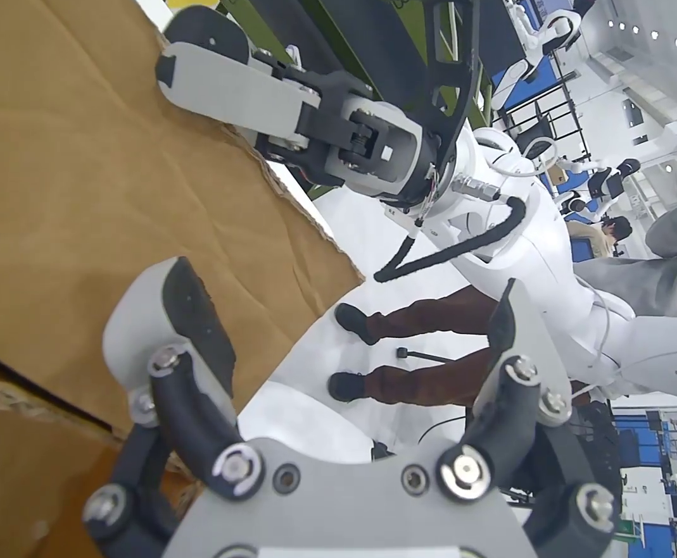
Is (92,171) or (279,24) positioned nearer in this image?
(92,171)

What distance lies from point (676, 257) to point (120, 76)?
3.515 ft

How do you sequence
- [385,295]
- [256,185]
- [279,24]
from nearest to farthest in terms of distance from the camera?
[256,185]
[279,24]
[385,295]

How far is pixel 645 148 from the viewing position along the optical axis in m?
3.85

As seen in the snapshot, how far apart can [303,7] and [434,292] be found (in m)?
1.54

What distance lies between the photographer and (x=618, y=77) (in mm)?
4333

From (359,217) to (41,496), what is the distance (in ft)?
4.95

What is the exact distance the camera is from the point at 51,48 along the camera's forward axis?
8.9cm

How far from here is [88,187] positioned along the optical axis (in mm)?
107

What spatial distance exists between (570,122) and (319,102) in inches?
195.34

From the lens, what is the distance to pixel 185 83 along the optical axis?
10.6cm

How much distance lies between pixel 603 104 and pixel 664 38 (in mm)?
1179

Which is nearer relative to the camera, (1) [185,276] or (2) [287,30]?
(1) [185,276]

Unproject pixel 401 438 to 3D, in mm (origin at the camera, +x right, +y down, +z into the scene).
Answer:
(284, 715, 1360)

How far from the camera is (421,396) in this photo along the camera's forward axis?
1.00 meters

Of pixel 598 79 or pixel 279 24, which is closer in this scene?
pixel 279 24

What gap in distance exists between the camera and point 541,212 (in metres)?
0.26

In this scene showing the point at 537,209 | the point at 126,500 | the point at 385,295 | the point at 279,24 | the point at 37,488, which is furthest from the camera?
the point at 385,295

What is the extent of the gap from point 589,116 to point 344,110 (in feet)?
21.56

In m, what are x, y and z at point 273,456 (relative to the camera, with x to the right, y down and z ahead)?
(-0.013, 0.036, 0.063)

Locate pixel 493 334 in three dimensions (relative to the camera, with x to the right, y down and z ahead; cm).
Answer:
(5.5, 2.0, 10.5)

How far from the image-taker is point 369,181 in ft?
0.52

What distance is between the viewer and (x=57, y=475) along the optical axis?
20.7cm
